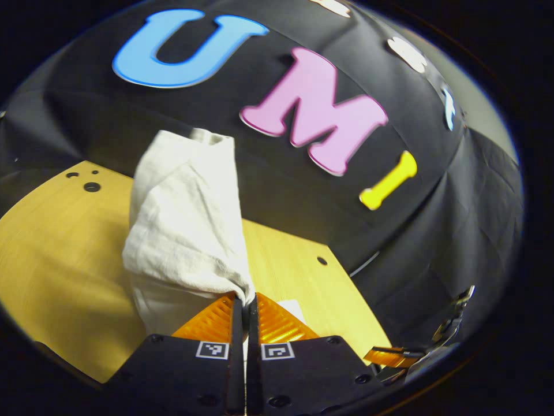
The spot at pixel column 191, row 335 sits 7 centimetres from the camera.
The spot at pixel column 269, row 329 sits 8 centimetres from the camera.
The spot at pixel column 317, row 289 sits 51 centimetres from the camera.
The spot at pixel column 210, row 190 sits 15 centimetres from the camera.
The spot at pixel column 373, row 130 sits 44 centimetres from the camera.
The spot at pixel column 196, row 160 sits 16 centimetres from the camera.
